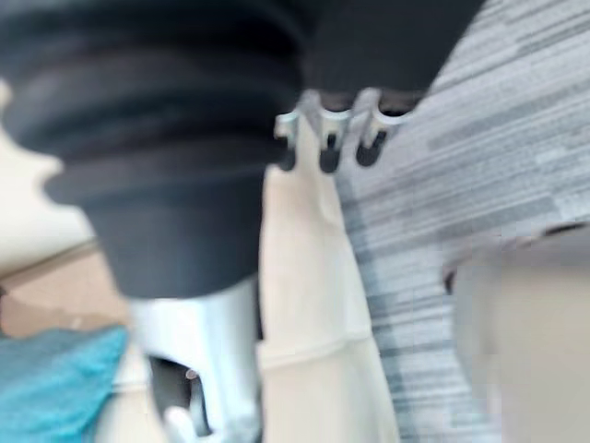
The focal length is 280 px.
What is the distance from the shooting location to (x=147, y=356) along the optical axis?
65 millimetres

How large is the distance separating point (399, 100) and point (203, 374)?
0.350ft

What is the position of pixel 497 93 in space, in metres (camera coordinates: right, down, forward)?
(0.429, -0.283, 0.563)

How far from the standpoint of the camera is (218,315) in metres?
0.061

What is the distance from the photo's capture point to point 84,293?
1.105 ft

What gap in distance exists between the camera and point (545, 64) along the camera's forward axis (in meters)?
0.541

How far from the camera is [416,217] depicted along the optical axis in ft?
1.832

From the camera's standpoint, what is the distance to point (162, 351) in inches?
2.42

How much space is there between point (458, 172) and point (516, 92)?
0.650 feet

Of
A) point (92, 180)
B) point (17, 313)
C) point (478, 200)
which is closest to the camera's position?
point (92, 180)

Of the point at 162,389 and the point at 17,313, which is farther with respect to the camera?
the point at 17,313

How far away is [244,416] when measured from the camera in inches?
2.62

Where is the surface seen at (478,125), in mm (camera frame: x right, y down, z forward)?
(388, -215, 561)

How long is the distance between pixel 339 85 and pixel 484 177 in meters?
0.584

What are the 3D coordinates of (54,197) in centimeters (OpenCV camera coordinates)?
(-4.3, -0.6, 5.2)

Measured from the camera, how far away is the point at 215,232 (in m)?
0.057

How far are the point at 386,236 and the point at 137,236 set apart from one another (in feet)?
1.859

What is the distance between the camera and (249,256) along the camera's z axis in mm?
62

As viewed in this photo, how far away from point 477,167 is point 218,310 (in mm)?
632

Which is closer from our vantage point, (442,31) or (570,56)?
(442,31)

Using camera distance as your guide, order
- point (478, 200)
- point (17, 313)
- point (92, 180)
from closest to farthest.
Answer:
point (92, 180)
point (17, 313)
point (478, 200)
